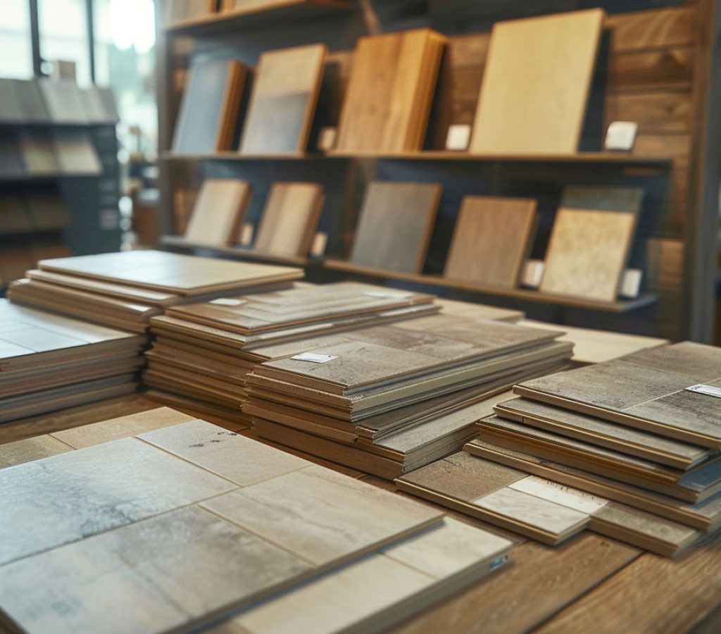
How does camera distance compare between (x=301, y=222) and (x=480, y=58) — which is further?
(x=301, y=222)

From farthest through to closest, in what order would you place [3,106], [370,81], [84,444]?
[3,106]
[370,81]
[84,444]

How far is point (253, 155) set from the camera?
4.12m

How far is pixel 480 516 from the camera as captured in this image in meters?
1.12

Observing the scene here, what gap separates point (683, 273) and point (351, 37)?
2.10 m

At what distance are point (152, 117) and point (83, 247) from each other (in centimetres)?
360

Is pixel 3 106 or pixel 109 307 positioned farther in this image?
pixel 3 106

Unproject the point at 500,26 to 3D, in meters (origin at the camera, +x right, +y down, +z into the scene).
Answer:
(0.57, -1.19, 3.21)

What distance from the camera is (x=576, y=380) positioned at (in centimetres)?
136

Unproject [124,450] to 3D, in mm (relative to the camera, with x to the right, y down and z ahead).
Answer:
(-374, 212, 1246)

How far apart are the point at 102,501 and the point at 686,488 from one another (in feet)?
2.61

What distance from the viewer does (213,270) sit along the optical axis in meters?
2.13

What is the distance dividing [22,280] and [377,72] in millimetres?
2051

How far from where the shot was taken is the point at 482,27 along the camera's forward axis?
3406 millimetres

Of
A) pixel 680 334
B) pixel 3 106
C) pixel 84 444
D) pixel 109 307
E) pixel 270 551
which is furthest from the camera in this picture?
pixel 3 106

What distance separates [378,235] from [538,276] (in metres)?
0.87

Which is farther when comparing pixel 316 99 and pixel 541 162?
pixel 316 99

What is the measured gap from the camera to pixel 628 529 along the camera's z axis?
1077 millimetres

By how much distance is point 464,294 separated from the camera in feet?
11.6

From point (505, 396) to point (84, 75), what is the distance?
6.52 m

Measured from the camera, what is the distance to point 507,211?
10.6 ft

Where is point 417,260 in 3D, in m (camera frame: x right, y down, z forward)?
(0.25, -0.25, 3.46)

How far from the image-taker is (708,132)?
107 inches
